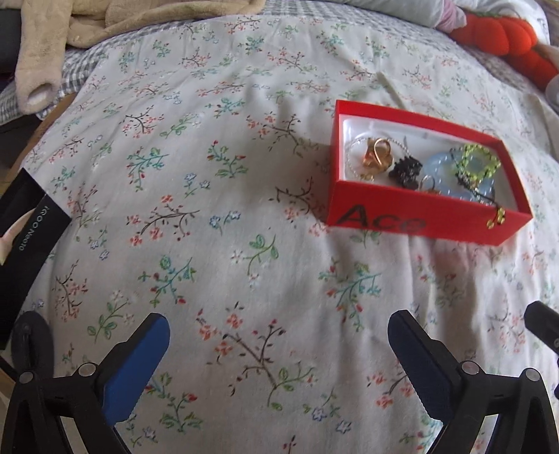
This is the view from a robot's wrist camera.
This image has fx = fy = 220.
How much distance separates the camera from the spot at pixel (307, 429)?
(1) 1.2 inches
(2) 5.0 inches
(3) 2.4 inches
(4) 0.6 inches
(2)
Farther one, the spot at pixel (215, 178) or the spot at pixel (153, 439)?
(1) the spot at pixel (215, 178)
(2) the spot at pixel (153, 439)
(1)
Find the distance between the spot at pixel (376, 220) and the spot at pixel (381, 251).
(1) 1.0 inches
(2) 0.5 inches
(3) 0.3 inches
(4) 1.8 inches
(1)
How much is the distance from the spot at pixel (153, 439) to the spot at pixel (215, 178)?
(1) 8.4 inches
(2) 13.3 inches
(1)
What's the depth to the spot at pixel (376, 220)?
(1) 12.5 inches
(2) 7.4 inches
(2)
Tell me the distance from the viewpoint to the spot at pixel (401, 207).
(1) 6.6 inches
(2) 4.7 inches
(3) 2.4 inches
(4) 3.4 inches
(1)
